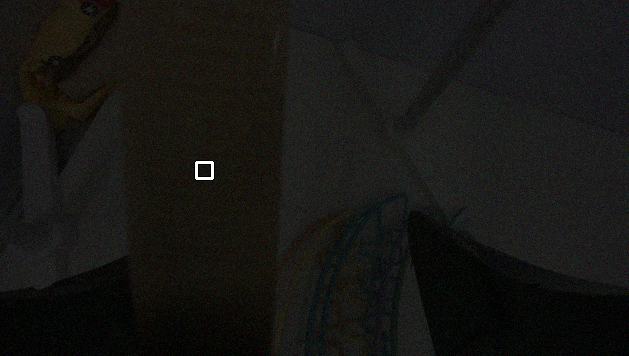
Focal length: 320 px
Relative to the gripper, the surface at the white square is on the left.
